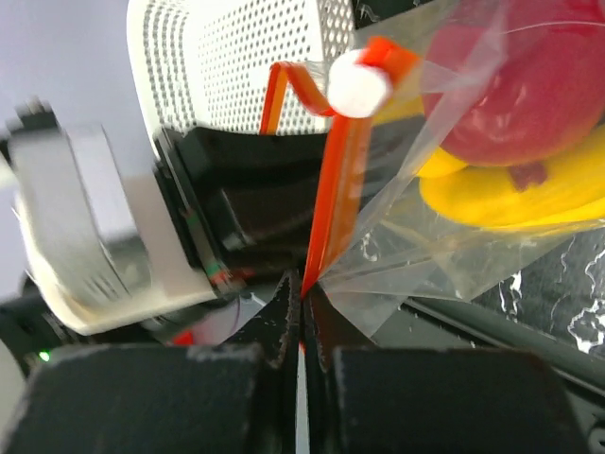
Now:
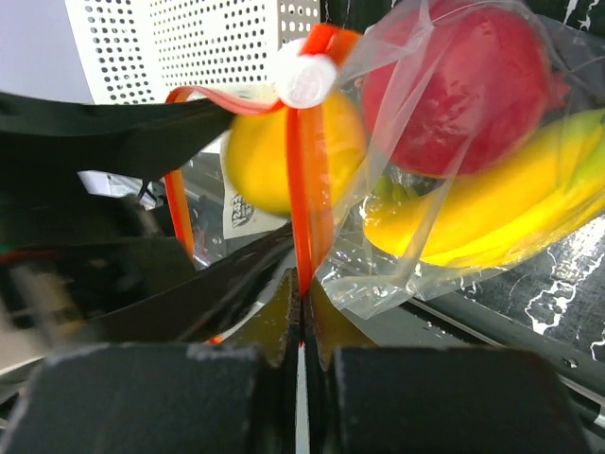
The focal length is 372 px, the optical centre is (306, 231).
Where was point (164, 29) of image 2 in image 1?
[213, 83]
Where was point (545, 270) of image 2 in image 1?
[585, 289]
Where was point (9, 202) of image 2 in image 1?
moved
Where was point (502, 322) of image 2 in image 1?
[546, 341]
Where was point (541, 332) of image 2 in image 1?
[586, 351]
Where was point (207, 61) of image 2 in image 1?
[253, 109]
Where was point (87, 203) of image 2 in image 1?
moved
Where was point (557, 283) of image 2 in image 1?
[598, 301]
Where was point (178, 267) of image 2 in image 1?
moved
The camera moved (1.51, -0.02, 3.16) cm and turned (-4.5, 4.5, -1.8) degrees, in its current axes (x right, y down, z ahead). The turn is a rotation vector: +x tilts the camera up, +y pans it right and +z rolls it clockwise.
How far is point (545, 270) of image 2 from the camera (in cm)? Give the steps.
Same point in image 1: (585, 289)
Lens distortion: small
Corrected for the turn = (585, 289) rotated by (4.5, -4.5, 1.8) degrees = (538, 265)
Parallax in x = 538 - 545 = -7 px, too small to triangulate
Estimated depth: about 27.1 cm
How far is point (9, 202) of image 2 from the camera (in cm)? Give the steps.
Same point in image 1: it moved, so can't triangulate
Estimated depth: about 12.5 cm
